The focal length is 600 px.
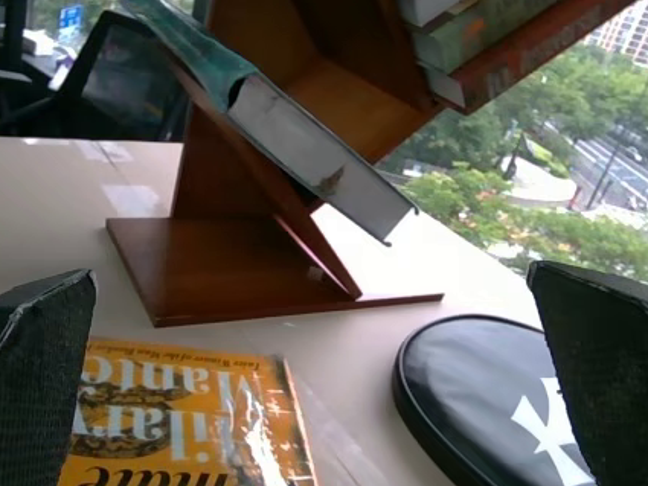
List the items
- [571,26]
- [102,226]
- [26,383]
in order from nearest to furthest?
[26,383] < [571,26] < [102,226]

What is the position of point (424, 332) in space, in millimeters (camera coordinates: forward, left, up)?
(483, -77, -69)

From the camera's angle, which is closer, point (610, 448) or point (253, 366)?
point (610, 448)

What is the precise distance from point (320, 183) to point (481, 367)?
19.3 centimetres

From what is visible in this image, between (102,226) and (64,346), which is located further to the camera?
(102,226)

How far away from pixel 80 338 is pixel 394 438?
32.1 cm

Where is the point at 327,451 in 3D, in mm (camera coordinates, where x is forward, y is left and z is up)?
(349, -1, -118)

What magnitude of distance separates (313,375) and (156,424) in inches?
4.96

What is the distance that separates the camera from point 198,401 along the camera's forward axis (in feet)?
1.118

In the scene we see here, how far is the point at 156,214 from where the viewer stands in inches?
22.28

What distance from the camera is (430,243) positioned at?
711mm

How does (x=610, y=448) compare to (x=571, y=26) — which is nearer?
(x=610, y=448)

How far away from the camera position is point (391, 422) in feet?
1.300

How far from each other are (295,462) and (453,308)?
0.284 m

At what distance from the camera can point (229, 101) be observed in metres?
0.319

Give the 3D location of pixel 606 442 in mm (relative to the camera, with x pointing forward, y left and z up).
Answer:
(85, -37, -26)

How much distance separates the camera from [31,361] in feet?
0.246

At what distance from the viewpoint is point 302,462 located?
332 millimetres

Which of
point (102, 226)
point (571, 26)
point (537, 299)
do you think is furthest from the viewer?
point (102, 226)

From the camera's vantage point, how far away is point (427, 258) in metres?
0.666

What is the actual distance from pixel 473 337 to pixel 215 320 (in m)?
0.205

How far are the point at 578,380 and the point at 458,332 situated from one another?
412 millimetres

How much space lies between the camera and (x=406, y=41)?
383 millimetres
